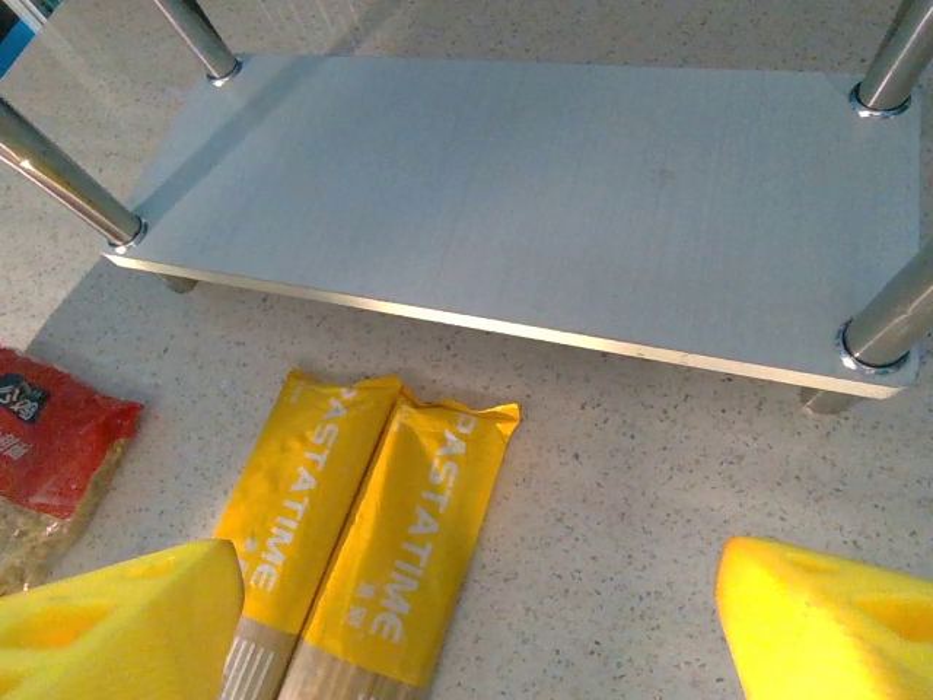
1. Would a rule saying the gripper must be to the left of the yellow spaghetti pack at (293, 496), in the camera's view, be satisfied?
no
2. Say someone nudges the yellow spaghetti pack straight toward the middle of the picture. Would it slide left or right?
right
